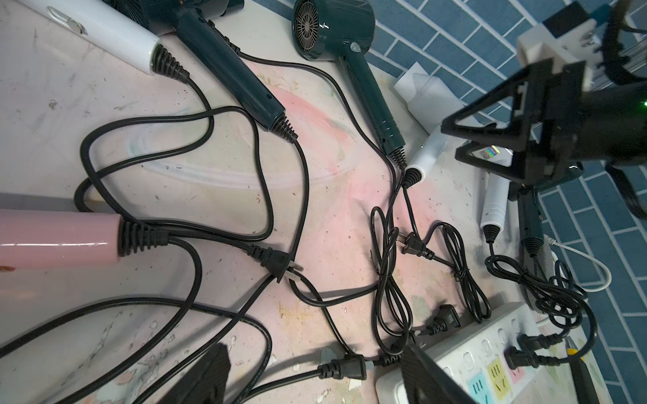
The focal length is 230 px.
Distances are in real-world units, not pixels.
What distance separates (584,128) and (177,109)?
1.126 ft

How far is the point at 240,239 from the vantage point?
0.21 m

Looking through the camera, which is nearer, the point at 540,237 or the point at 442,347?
the point at 442,347

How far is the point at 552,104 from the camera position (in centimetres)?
17.1

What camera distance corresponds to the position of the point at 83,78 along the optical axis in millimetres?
194

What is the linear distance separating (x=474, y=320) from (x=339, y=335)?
21.4 cm

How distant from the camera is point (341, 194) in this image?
11.17 inches

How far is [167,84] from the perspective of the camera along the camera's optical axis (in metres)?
0.23

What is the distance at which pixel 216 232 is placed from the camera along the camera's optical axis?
0.655 ft

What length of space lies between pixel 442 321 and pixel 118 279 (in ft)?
1.07

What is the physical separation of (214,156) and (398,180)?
0.26 m

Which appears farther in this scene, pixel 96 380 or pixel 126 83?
pixel 126 83

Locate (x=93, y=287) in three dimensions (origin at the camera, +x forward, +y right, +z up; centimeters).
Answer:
(15.4, -15.2, -4.5)

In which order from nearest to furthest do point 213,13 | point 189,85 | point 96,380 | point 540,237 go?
point 96,380
point 189,85
point 213,13
point 540,237

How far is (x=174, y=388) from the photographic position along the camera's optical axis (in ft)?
0.22

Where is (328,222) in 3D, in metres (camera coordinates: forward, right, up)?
(0.261, 0.014, -0.006)

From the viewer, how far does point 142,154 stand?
0.643ft
